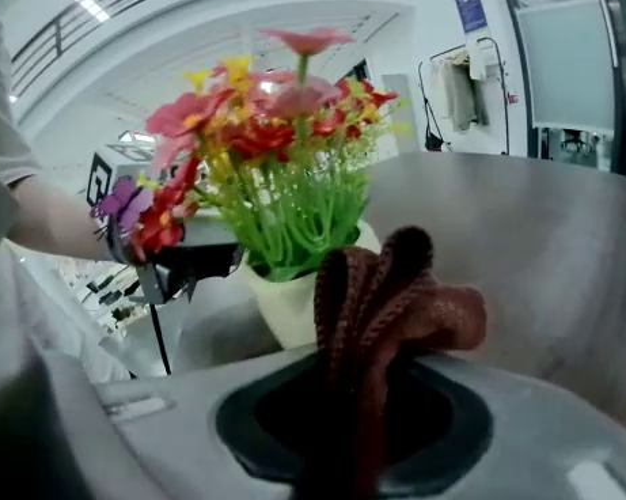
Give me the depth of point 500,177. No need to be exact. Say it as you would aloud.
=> two hundred ninety-nine millimetres
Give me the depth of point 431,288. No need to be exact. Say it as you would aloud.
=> seventy-one millimetres
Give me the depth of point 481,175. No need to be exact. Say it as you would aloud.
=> three hundred thirty-five millimetres
